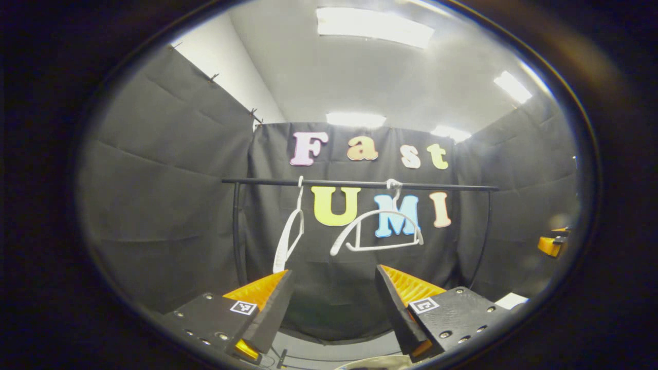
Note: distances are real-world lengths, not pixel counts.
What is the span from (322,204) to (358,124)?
783mm

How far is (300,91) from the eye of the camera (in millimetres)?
2356

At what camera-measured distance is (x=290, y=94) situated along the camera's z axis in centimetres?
241.8

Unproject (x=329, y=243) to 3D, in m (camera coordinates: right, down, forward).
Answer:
(0.005, 0.396, 0.955)

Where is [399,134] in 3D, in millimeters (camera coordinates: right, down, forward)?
(578, -485, 1183)

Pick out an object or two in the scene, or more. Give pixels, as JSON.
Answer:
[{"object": "black rail", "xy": [360, 184]}]

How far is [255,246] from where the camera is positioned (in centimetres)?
101.1

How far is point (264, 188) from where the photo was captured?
1059 mm

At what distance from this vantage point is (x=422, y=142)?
3.852 ft

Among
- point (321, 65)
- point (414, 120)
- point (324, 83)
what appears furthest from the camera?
point (414, 120)

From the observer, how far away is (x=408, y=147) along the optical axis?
45.41 inches

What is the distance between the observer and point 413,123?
284.0 cm

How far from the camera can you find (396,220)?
0.98 metres

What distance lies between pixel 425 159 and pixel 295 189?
3.438 feet

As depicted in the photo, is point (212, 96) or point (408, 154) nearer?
point (212, 96)

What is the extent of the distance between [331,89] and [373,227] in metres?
2.50

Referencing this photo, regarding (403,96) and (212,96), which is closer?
(212,96)

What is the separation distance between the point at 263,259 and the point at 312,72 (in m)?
2.68
